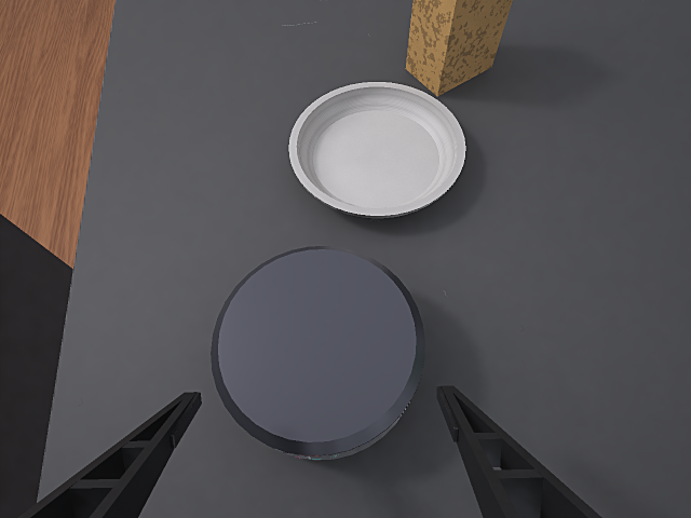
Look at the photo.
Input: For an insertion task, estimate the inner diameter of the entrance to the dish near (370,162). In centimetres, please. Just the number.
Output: 8.9
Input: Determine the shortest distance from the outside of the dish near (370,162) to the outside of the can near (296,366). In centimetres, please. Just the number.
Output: 2.9
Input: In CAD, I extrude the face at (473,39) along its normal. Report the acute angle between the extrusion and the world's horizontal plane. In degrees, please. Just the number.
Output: 0
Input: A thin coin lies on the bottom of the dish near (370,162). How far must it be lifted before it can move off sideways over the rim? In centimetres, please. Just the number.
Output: 1.1
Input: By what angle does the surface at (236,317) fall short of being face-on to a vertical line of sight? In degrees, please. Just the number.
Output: 0
